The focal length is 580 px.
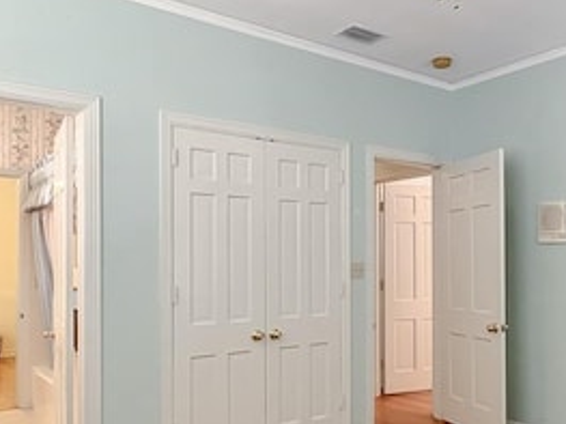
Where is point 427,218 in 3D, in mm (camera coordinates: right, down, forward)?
(1605, 91, 6168)

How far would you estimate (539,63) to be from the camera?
13.8 feet

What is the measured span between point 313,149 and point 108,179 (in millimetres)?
1422

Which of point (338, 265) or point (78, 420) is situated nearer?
point (78, 420)

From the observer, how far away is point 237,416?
360cm

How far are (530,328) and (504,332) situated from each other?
34 centimetres

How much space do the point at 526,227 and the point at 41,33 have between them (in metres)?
3.40

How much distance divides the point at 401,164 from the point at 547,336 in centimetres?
179

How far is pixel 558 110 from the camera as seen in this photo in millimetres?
4049

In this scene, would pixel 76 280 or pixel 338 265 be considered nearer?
pixel 76 280

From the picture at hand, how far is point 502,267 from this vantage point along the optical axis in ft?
13.0

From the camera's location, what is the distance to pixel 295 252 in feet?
12.9

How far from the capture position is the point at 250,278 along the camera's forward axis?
373 centimetres

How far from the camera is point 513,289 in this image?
428cm

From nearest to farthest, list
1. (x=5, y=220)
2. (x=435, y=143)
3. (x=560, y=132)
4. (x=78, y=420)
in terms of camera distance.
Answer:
1. (x=78, y=420)
2. (x=560, y=132)
3. (x=435, y=143)
4. (x=5, y=220)

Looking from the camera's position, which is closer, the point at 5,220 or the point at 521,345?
the point at 521,345

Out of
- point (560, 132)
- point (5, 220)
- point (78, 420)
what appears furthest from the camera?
point (5, 220)

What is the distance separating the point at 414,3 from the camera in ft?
11.3

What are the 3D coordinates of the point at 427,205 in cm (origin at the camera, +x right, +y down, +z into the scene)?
(160, -5, 618)

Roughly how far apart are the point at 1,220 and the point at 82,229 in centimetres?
662

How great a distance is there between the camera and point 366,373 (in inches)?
165

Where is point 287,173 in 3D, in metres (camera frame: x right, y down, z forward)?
(0.05, -0.24, 3.94)

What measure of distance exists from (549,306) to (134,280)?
288cm
